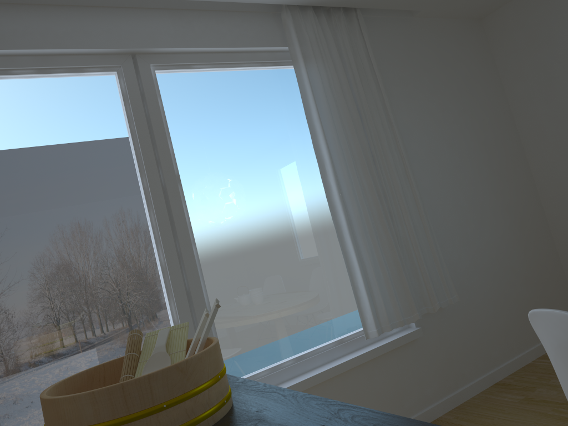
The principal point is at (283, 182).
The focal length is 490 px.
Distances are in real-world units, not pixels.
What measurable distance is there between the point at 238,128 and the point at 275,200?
485mm

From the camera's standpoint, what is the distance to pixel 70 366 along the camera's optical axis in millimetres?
2206

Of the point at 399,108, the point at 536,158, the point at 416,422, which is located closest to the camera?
the point at 416,422

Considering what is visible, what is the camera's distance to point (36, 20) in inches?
94.8

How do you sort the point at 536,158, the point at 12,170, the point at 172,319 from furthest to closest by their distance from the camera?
the point at 536,158 > the point at 172,319 > the point at 12,170

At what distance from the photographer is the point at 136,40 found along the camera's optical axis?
2.64 metres

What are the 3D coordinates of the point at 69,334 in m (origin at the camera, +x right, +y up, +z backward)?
(-0.98, -0.70, -2.23)

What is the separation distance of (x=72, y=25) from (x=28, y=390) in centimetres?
173

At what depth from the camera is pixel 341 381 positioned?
9.03 ft

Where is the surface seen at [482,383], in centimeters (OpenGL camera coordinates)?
(132, -134, -326)

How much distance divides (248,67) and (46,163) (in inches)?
51.8

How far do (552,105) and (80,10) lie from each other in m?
3.44

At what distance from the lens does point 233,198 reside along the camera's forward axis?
9.19 ft

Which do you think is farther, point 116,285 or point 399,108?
point 399,108

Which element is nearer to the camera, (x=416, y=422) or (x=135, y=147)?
(x=416, y=422)

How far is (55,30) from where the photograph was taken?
2439 mm

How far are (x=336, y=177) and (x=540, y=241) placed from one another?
204 cm

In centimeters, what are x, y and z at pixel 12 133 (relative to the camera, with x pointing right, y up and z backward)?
(-128, 23, -232)

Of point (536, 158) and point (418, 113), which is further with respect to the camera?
point (536, 158)

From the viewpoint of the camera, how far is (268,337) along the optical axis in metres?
2.70

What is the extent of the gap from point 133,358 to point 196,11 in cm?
222

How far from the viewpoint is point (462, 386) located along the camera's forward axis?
3.18m

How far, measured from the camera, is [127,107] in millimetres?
2607
